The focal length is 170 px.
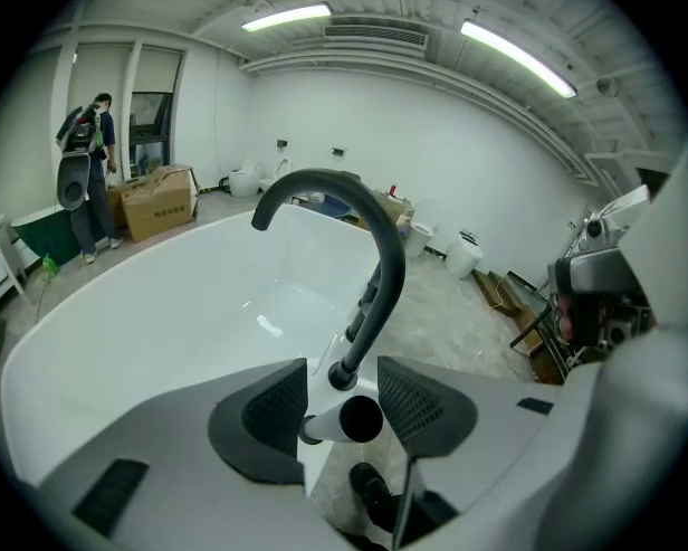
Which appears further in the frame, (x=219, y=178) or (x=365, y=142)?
(x=219, y=178)

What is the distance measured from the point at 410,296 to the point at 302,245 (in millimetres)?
1105

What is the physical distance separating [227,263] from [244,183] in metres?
2.757

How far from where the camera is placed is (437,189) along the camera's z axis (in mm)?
2214

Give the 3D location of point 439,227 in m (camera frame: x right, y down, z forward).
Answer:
(1.555, -0.787, 2.469)

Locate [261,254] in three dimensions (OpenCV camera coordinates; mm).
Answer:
(-461, -121, 882)

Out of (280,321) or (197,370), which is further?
(280,321)

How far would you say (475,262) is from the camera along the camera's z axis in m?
1.957

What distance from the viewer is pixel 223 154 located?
244.7 centimetres

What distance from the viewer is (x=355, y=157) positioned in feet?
7.715

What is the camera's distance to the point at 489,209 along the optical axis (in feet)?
6.728

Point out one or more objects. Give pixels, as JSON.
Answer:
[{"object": "tub", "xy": [156, 315]}]

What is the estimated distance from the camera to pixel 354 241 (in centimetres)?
91.7

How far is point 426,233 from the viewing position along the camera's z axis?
2.248m

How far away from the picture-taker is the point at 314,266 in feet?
3.298

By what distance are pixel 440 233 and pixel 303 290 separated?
2.482 meters

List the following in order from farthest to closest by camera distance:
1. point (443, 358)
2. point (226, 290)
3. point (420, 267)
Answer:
point (420, 267) → point (443, 358) → point (226, 290)

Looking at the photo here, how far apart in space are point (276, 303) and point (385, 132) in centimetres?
275.8
